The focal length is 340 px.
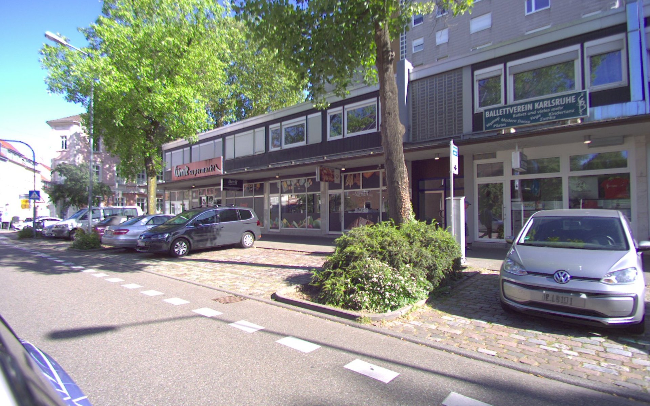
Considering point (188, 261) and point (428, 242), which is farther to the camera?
point (188, 261)

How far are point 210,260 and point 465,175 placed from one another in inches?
400

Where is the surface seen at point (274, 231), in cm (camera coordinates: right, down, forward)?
(-265, 172, 1987)

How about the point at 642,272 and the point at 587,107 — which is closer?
the point at 642,272

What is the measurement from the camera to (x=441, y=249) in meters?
6.17

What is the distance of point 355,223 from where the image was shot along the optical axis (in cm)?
1616

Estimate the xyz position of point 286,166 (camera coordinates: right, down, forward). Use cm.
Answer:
(-158, -165, 1624)

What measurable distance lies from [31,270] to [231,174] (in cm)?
1434

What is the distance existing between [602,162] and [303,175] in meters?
12.6

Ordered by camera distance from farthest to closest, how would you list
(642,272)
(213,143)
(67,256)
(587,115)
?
(213,143) > (67,256) > (587,115) > (642,272)

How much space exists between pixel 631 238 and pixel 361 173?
36.9ft

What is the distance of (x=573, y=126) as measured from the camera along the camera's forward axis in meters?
9.02

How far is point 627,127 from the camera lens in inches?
348

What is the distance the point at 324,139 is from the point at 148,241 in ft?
32.2

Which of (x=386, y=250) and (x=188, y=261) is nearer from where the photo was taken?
(x=386, y=250)

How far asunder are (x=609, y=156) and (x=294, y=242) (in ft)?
39.2

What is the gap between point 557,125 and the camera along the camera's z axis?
30.4 feet

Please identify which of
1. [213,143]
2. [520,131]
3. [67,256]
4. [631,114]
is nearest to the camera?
[631,114]

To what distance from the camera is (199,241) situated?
12230 mm

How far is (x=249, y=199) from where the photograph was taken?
2148cm

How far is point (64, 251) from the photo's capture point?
1477cm

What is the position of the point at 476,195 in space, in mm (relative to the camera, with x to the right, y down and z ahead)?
(5874, -247, 12663)

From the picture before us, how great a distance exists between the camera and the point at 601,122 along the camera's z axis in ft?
28.4
